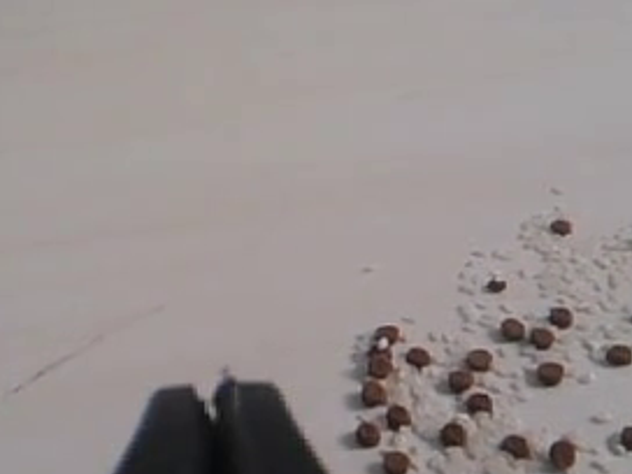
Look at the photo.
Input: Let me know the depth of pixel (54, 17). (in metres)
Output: about 0.597 metres
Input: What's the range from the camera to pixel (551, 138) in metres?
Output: about 0.489 metres
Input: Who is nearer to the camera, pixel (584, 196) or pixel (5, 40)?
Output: pixel (584, 196)
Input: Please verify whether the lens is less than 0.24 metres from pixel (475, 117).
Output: no
